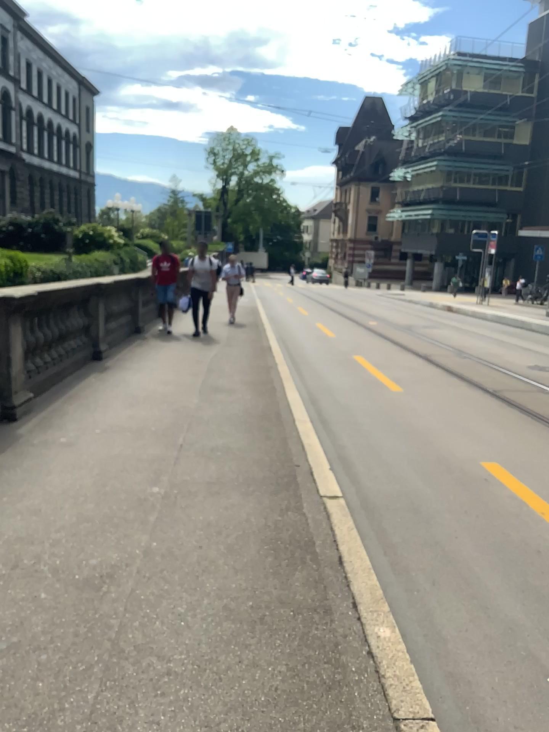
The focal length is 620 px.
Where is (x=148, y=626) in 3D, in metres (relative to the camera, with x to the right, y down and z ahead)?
(-0.51, 1.11, 2.54)

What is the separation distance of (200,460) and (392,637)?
2423 mm

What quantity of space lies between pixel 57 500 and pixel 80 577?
989 millimetres

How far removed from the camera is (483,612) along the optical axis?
298 cm

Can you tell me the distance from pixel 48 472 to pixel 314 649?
250 cm

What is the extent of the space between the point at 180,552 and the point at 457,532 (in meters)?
1.80

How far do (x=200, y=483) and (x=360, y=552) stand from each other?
1.32 metres

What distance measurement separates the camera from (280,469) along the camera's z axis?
4.70 meters

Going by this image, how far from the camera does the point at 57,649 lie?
2.35 meters

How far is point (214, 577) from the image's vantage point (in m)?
2.97

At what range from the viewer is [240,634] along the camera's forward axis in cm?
252

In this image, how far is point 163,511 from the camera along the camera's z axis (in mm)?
3713

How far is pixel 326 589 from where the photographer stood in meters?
2.95

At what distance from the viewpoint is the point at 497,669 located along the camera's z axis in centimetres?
256

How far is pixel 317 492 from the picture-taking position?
13.8 ft

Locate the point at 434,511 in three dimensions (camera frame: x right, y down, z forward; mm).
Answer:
(1115, 1064, 4258)

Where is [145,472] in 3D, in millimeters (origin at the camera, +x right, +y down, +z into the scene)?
(-909, 811, 4387)
